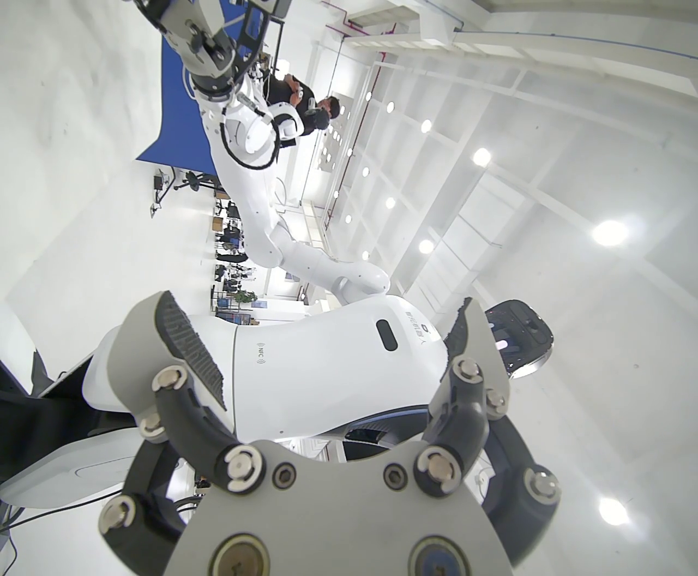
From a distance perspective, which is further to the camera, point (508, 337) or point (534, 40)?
point (534, 40)

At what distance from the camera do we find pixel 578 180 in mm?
3549

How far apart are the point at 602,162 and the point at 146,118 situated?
16.680 ft

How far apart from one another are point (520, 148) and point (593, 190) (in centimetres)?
143.1

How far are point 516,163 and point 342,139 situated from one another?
6.037 meters

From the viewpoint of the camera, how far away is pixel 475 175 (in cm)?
518.8

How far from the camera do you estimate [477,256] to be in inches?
191.74

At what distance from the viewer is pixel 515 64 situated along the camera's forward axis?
4303 mm

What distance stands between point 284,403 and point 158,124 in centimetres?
60.3

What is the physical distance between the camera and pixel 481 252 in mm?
4778

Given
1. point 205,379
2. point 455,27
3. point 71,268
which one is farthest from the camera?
point 455,27

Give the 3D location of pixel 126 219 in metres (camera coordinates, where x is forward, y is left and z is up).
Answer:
(2.029, 1.727, 0.616)

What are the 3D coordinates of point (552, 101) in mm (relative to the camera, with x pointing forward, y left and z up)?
(3818, -3361, 3078)

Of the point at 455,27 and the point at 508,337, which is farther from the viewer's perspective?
the point at 455,27

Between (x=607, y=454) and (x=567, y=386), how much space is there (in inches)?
37.13

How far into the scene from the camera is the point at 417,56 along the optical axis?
6454 mm

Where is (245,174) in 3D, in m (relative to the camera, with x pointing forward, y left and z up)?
(0.484, 0.178, 0.227)

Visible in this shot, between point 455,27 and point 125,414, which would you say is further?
point 455,27

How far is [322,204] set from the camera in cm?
959.5

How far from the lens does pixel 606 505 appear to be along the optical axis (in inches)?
114.92

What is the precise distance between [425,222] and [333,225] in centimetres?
429.4

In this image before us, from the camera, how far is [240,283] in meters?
7.743

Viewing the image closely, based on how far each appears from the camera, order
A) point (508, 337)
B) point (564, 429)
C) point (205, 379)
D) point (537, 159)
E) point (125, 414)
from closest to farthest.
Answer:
1. point (205, 379)
2. point (125, 414)
3. point (508, 337)
4. point (564, 429)
5. point (537, 159)
